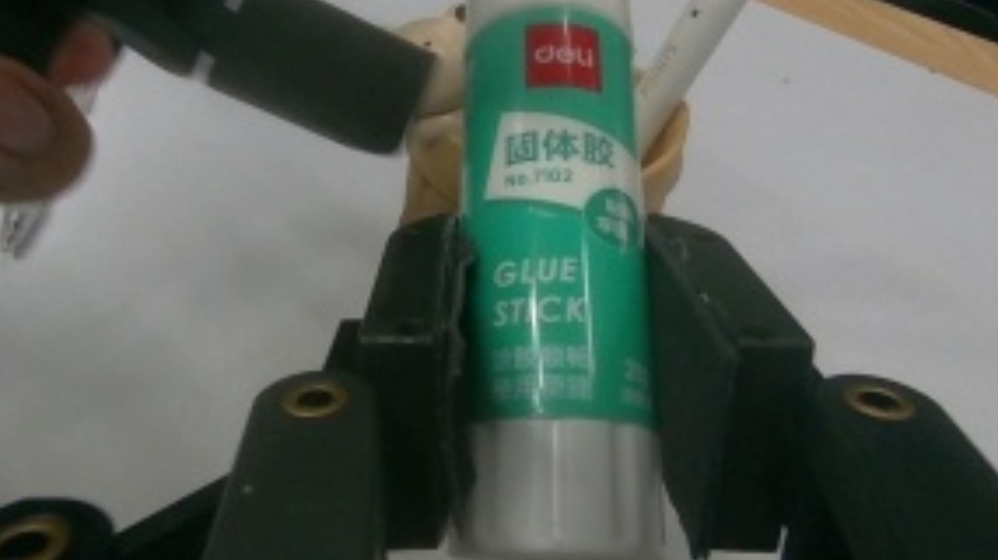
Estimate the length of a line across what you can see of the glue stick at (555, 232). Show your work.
Physical size ≈ 2.0 cm
Edge pixels: (470, 232), (642, 232)
Apparent size = 642 − 470 = 172 px
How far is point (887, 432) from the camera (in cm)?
6.2
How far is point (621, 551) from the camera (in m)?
0.075
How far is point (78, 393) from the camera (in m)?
0.233
